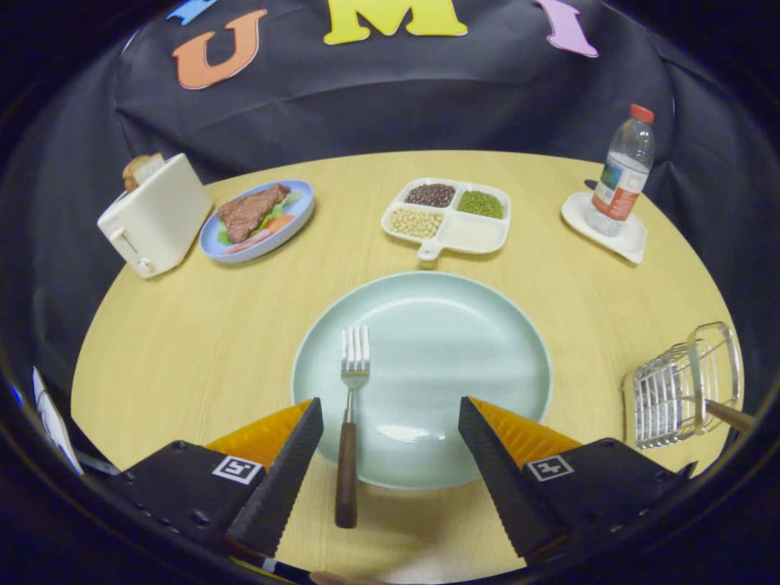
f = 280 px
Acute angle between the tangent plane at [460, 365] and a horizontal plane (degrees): 3
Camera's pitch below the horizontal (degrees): 52
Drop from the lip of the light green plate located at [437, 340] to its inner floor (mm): 21
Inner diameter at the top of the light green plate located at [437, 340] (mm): 189
